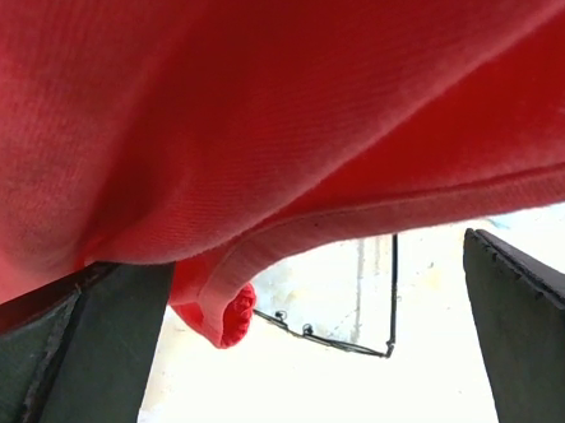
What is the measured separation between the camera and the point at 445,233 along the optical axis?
16.49 inches

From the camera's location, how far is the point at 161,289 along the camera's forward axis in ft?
0.469

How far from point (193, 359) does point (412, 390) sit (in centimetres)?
16.9

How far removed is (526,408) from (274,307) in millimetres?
277

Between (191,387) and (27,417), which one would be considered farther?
(191,387)

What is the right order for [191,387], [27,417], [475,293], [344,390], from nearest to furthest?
[27,417]
[475,293]
[191,387]
[344,390]

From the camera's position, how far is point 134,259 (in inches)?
4.31

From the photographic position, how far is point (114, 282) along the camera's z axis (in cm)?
11.2

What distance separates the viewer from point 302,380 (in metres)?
0.370

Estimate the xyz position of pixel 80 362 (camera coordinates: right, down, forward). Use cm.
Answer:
(-3.8, 2.8, 9.8)

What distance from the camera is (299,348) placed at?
14.70 inches

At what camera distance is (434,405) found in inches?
15.35

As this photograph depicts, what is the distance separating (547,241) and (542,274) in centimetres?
38.9

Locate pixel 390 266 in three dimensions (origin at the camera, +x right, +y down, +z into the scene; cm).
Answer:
(8.8, 4.4, 40.2)

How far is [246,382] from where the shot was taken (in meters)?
0.361

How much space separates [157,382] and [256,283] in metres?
0.094

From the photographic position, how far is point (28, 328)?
83 millimetres

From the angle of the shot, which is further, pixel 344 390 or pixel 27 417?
pixel 344 390

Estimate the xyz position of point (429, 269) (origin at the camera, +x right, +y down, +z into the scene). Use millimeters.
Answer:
(122, 48, 410)

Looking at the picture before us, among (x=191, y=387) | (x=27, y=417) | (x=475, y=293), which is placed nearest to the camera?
(x=27, y=417)

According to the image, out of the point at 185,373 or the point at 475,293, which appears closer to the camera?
the point at 475,293

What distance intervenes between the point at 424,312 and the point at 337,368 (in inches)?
3.35

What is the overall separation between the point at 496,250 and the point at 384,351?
11.25 inches
